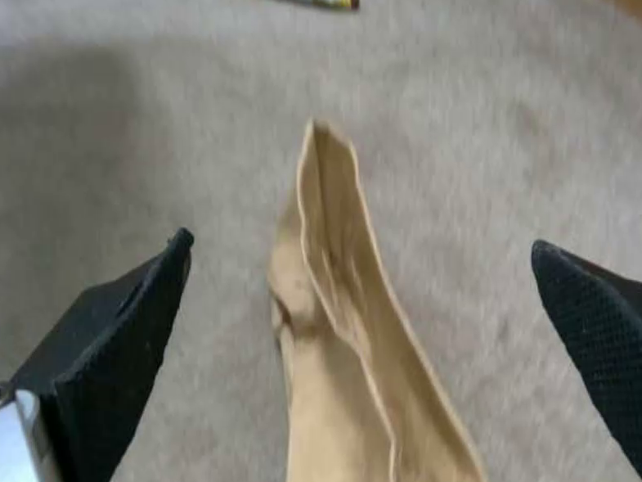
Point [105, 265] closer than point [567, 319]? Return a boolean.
false

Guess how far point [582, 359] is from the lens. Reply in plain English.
Looks like 9.7 cm.

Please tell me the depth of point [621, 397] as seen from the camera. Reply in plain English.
8.4 cm from the camera.

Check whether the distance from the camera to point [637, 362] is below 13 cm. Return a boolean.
true

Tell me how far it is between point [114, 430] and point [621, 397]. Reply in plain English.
My estimate is 11.0 cm.

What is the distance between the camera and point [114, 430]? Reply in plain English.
8.4 cm, roughly.

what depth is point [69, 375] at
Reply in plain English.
That's 7.2 cm.

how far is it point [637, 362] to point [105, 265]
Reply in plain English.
My estimate is 31.0 cm.

